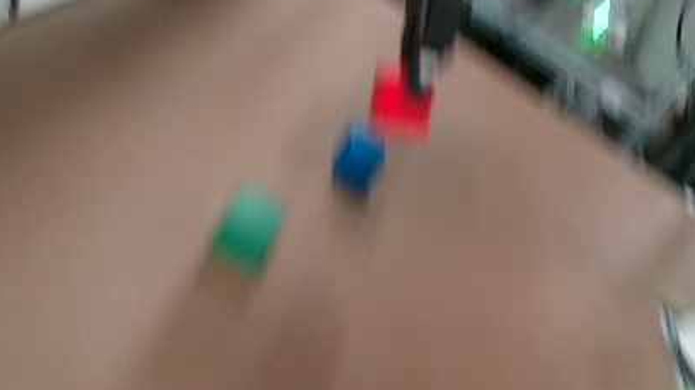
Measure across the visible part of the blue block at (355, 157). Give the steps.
True size ~ 5.4 cm
Endpoints: (341, 150), (380, 170)
Size in pixels = sqrt((380 - 341)**2 + (170 - 150)**2) = 44 px
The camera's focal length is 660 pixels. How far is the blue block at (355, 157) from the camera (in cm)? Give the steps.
Depth = focal length * true size / size in pixels = 660 * 5.4 / 44 = 81.0 cm
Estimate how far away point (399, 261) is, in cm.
75.5
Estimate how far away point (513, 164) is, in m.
1.14
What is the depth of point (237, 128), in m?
0.78
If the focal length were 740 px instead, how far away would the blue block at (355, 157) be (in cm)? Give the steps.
Depth = focal length * true size / size in pixels = 740 * 5.4 / 44 = 90.8 cm
